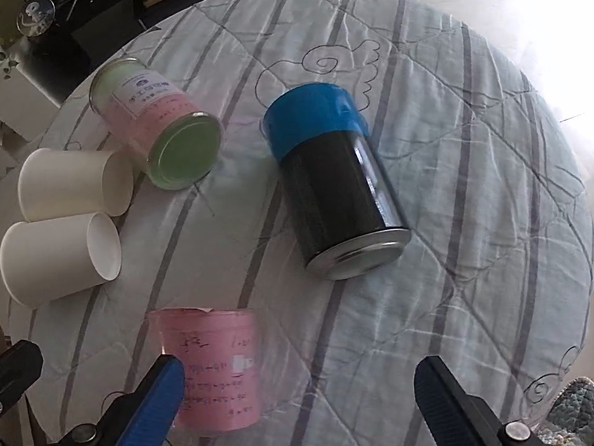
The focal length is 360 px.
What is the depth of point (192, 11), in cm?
34.2
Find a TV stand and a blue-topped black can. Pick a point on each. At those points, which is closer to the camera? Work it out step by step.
TV stand: pixel (97, 12), depth ≈ 104.1 cm
Blue-topped black can: pixel (350, 226), depth ≈ 17.7 cm
Compare the depths: 17.7 < 104.1
Closer: blue-topped black can
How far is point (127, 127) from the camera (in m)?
0.227
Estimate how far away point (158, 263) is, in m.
0.255
